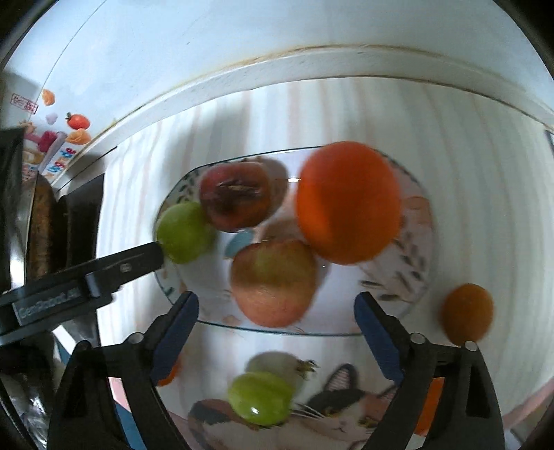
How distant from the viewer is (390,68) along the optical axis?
0.564 ft

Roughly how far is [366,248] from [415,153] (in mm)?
136

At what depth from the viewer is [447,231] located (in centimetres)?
15.5

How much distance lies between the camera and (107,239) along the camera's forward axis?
28.8 centimetres

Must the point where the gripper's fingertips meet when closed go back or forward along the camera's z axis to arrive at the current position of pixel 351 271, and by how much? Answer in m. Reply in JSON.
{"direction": "forward", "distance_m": 0.042}

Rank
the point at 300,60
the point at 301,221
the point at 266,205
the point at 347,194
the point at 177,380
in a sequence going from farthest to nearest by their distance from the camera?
the point at 177,380, the point at 300,60, the point at 266,205, the point at 301,221, the point at 347,194

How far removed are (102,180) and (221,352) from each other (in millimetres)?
390

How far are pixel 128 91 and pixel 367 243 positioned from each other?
36.3 centimetres

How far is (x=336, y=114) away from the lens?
0.201 metres

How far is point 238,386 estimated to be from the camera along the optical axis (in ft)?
0.499

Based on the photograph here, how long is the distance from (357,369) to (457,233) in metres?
0.162

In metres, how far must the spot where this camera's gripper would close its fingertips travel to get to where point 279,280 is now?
0.010

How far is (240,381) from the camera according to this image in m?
0.157

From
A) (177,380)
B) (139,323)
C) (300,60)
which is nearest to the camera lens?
(300,60)

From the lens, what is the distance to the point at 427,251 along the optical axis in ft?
0.453

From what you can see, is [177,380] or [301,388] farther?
[177,380]

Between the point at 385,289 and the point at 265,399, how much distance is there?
137mm

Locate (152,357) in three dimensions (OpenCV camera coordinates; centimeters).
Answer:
(-4.7, 4.6, 6.1)

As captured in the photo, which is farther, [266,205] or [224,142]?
[224,142]

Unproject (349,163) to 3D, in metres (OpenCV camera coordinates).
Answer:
(0.042, -0.041, 0.113)

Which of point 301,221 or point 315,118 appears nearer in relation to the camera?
point 301,221

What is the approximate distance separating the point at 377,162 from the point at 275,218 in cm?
10.7

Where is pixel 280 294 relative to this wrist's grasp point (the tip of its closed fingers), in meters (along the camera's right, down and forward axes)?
(0.002, 0.002, 0.006)

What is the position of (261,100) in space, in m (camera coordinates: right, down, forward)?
(-0.018, -0.170, 0.230)

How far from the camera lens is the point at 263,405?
0.136m

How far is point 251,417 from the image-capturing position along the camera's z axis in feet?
0.442

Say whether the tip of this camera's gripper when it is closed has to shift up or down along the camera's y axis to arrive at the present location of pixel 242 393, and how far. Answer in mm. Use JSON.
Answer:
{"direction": "down", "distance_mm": 99}
